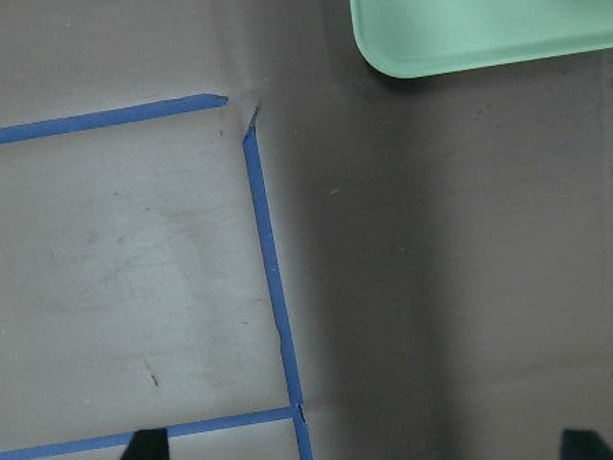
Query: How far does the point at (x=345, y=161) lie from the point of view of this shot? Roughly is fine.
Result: 44 cm
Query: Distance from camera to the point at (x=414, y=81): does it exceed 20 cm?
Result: yes
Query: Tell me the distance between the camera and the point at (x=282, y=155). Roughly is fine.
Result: 43 cm
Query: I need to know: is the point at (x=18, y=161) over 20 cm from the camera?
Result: yes
